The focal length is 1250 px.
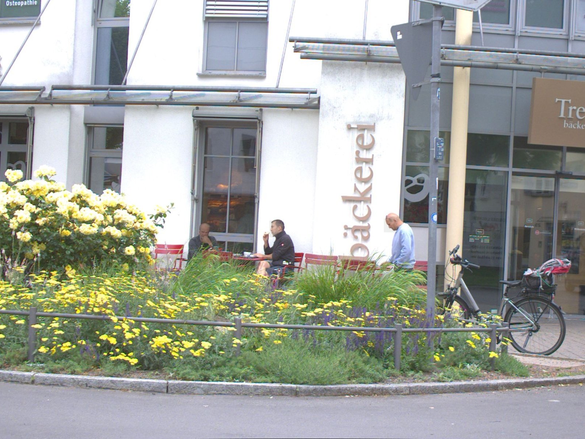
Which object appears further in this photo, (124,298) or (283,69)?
(283,69)

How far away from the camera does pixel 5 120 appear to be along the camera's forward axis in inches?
852

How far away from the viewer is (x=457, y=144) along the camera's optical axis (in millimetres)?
19477

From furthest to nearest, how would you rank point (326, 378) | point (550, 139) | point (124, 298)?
point (550, 139) > point (124, 298) > point (326, 378)

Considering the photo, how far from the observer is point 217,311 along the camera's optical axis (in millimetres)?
10379

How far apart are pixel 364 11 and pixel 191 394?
10.7 meters

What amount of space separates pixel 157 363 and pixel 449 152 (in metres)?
10.3

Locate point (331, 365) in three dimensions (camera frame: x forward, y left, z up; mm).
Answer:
(9936, -312, -1151)

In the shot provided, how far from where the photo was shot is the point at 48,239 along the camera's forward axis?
12.5 meters

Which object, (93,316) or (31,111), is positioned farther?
(31,111)

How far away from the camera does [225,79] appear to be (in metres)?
19.7

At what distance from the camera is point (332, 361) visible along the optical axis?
1001 cm

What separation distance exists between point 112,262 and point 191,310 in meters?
3.16

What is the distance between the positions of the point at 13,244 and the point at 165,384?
139 inches

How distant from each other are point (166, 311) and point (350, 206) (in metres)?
8.79

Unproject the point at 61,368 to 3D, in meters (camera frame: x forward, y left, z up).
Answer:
(9.61, 1.77, -1.13)

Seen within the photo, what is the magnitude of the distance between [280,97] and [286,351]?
857 centimetres

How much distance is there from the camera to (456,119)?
1942 centimetres

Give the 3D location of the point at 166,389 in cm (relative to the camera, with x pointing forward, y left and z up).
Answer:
(936, 94, -126)

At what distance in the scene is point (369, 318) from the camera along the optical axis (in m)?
11.1

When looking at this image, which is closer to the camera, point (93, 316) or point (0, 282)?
point (93, 316)

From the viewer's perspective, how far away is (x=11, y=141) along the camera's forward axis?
70.3 feet

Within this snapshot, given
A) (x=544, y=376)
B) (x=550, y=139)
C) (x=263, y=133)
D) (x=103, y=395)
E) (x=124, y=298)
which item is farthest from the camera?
(x=263, y=133)
